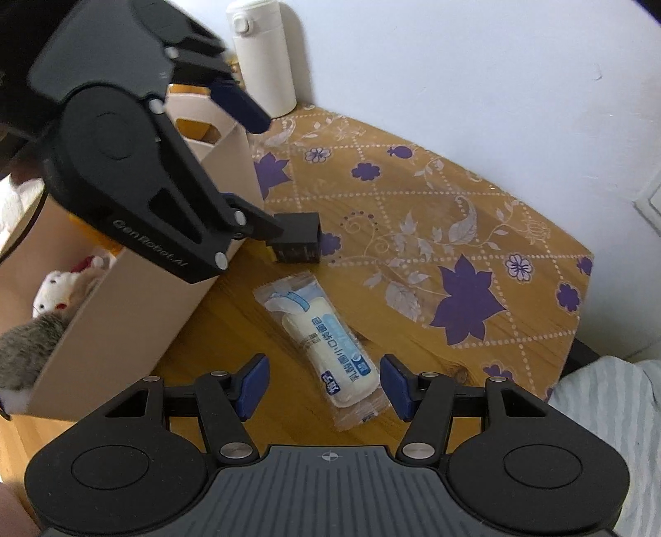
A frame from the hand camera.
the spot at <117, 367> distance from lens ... 18 cm.
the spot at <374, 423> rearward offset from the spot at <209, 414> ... 13 cm.
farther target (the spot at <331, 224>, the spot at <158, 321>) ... The spot at <331, 224>.
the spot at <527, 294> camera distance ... 23 cm.
